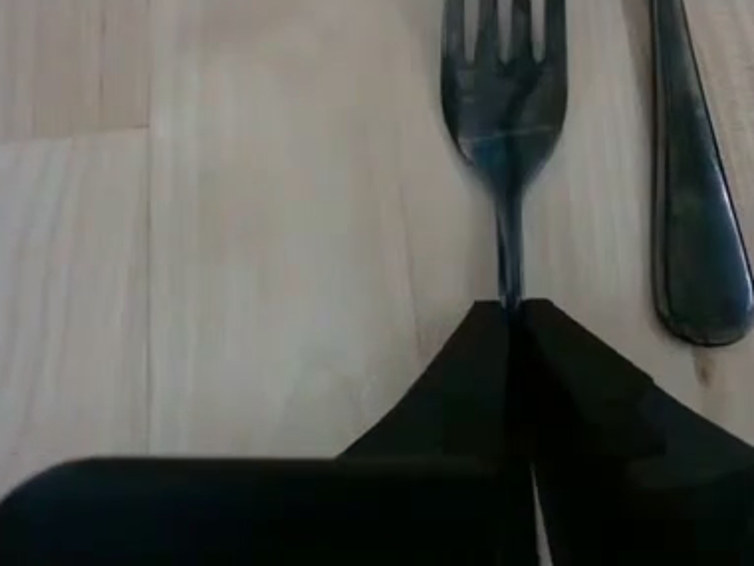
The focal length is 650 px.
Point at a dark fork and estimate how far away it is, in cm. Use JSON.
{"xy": [502, 90], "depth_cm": 11.2}
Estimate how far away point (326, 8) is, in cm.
11.9
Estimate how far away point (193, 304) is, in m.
0.108
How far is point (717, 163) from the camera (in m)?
0.109
